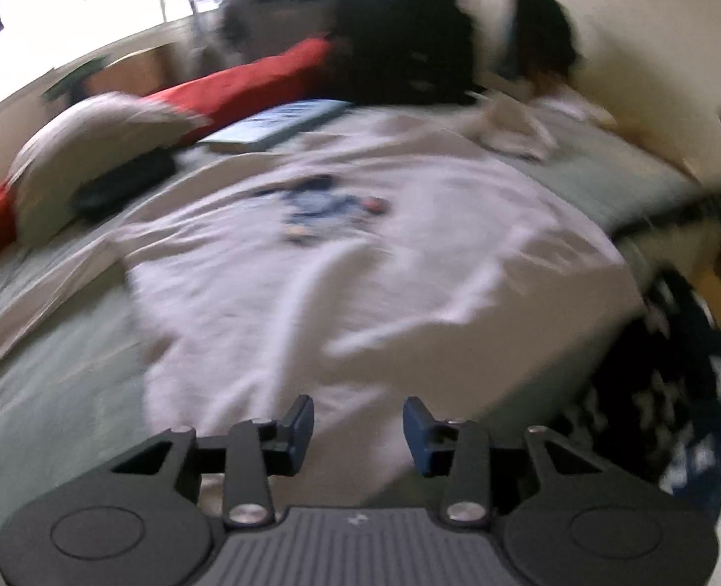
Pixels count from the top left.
1. Depth reading at the grey pillow @ (77, 150)?
526 millimeters
2. Depth reading at the blue book @ (276, 123)?
645 millimeters
3. Depth reading at the black backpack @ (401, 47)?
695 millimeters
4. Depth reading at the green bedspread @ (54, 389)?
207 millimeters
5. Depth reading at the point at (332, 123)?
655 millimeters
6. Depth reading at the white long-sleeved shirt @ (361, 260)?
274 millimeters
7. Depth comparison between the red bolster @ (241, 87) and the point at (610, 470): which is farther?
the red bolster @ (241, 87)
